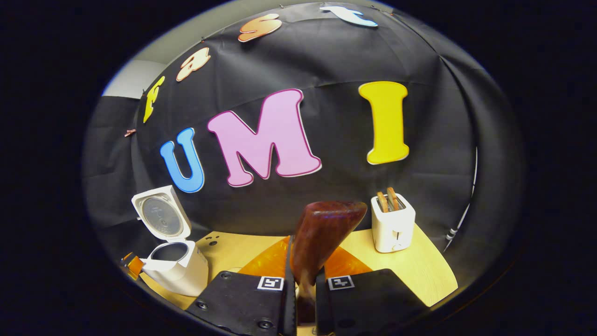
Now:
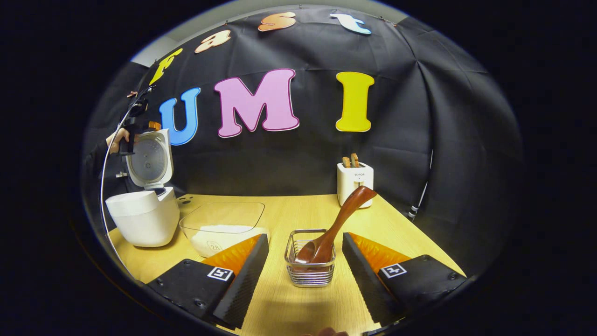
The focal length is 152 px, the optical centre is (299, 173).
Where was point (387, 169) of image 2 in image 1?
[427, 196]
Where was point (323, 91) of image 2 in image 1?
[344, 114]
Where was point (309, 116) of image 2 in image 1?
[332, 151]
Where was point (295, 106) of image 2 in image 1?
[312, 141]
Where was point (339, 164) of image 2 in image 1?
[374, 202]
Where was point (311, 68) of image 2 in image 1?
[323, 83]
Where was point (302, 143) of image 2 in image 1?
[327, 183]
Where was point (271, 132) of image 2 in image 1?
[289, 177]
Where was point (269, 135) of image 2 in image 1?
[286, 180]
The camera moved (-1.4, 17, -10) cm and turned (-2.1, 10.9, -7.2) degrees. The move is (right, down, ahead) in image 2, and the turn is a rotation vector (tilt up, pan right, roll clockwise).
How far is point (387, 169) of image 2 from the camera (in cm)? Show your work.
Same point in image 1: (427, 196)
Lens distortion: too large to triangulate
Depth by eye ≈ 60.6 cm
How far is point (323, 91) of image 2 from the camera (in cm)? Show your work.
Same point in image 1: (344, 114)
Lens distortion: too large to triangulate
Depth by eye ≈ 51.6 cm
